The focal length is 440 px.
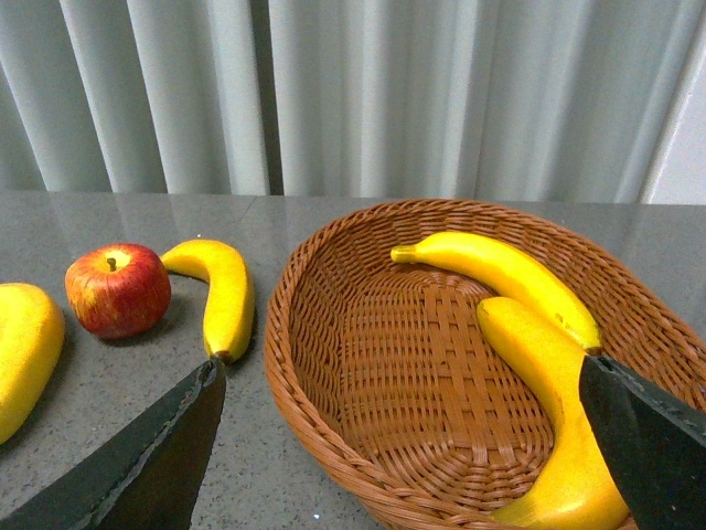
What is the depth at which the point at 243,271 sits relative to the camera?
378 millimetres

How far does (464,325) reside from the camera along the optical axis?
13.91 inches

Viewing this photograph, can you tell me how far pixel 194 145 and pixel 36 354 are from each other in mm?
421

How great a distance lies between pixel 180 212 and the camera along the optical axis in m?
0.579

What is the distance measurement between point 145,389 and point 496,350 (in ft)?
0.823

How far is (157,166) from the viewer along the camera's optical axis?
65.8 cm

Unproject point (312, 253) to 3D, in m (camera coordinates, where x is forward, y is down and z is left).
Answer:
(0.349, -0.014, 0.033)

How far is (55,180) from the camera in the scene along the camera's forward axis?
2.131 ft

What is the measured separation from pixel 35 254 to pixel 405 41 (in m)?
0.508

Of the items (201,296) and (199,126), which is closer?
(201,296)

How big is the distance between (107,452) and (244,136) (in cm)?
59.3

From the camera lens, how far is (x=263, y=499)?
0.237 metres

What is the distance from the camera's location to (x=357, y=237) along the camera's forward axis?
0.404 m

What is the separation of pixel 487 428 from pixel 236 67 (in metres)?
0.519

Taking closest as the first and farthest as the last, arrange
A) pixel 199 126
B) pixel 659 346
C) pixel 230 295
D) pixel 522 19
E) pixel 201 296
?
1. pixel 659 346
2. pixel 230 295
3. pixel 201 296
4. pixel 522 19
5. pixel 199 126

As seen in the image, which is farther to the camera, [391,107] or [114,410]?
[391,107]

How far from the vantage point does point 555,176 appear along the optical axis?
24.90 inches

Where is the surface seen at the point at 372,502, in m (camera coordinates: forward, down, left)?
(0.170, 0.091, -0.007)

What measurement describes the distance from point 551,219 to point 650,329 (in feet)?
1.031

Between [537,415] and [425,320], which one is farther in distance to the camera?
[425,320]

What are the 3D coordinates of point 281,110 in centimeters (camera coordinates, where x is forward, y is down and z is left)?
(58.8, -21.4, 9.7)

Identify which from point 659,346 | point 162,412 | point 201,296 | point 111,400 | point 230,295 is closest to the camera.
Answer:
point 162,412

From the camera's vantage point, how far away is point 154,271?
34.8 centimetres
